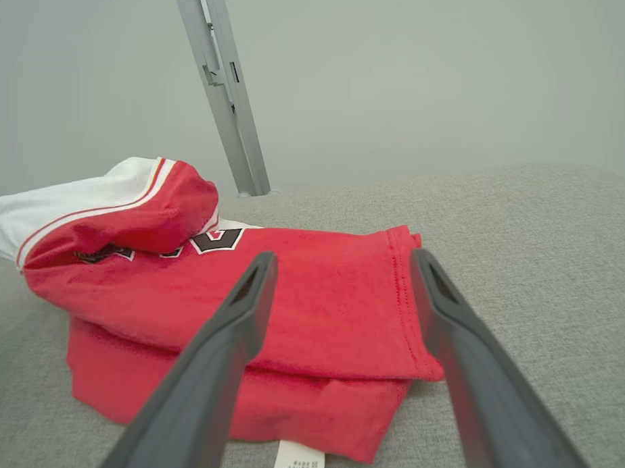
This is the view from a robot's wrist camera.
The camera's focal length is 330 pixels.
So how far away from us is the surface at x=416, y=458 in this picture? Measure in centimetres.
approx. 15.5 centimetres
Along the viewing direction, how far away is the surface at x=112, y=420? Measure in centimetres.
approx. 19.3 centimetres
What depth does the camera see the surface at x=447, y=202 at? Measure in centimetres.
approx. 34.4 centimetres
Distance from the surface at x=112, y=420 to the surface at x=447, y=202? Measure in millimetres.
approx. 329 millimetres
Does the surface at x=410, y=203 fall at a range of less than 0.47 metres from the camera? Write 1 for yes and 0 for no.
1
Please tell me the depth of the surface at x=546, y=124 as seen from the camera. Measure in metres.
approx. 0.658 metres
